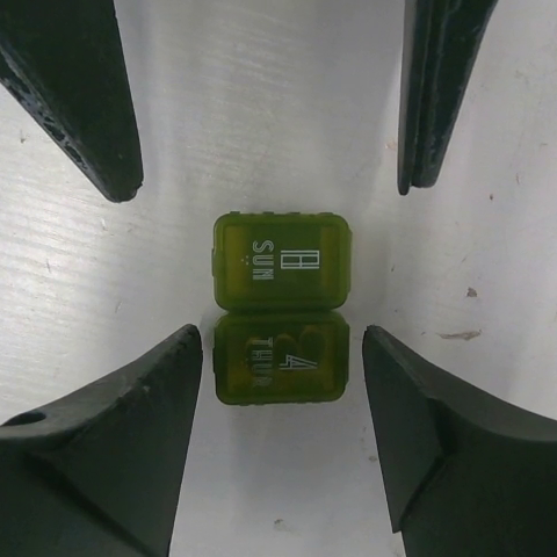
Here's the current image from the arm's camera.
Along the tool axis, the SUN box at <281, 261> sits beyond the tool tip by 0.3in.
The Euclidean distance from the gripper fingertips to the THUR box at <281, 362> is 0.6in.
